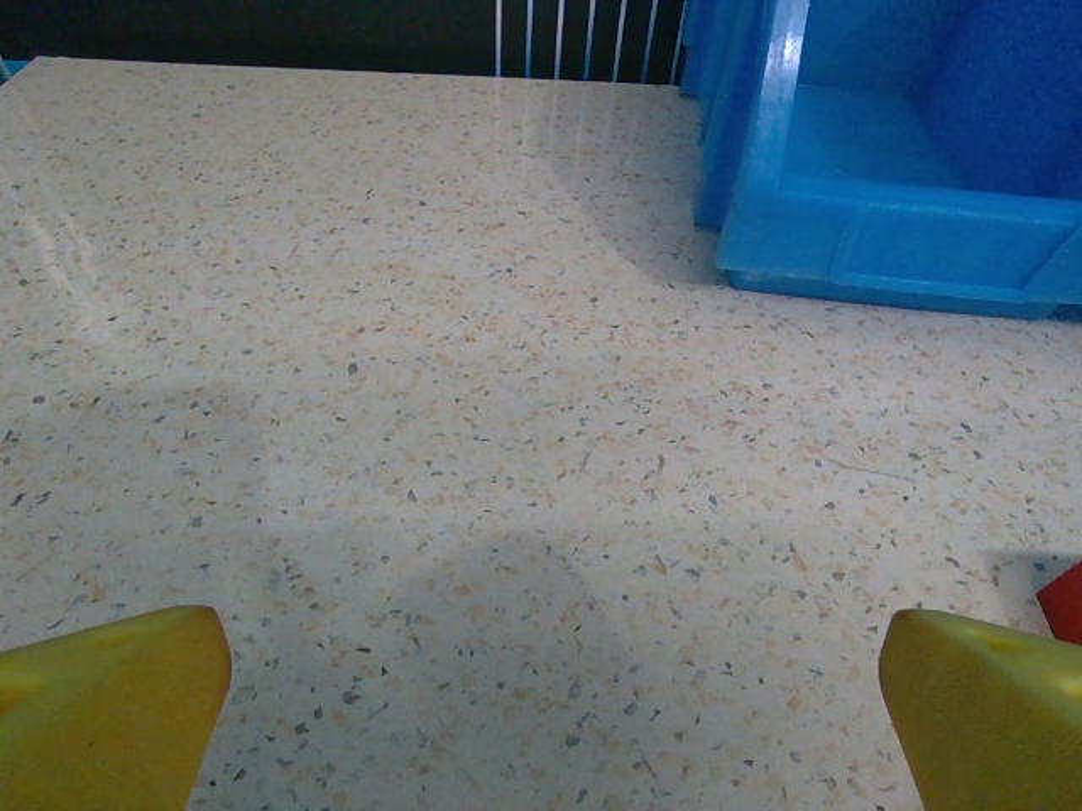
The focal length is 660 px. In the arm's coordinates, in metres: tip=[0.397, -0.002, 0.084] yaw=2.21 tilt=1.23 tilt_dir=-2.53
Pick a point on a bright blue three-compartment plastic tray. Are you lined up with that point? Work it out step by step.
Bright blue three-compartment plastic tray: at (881, 254)
Spot straight below the gripper: (525, 781)
Gap right in the image ≈ 0.116 m
Gap up in the image ≈ 0.157 m
Image right, in the arm's axes = (cos(yaw), sin(yaw)) = (cos(2.21), sin(2.21)) = (-0.597, 0.803)
Image up, in the arm's axes = (-sin(yaw), cos(yaw)) = (-0.803, -0.597)
Move = gap right × image right + gap up × image up = 0.116 × (-0.597, 0.803) + 0.157 × (-0.803, -0.597) = (-0.195, -0.001) m
Goal = tip + move = (0.397, -0.002) + (-0.195, -0.001) = (0.202, -0.003) m
Distance to move = √((-0.195)² + (-0.001)²) = 0.195 m
Lined up (within 0.02 m)? 0.195 ≥ 0.02, so no
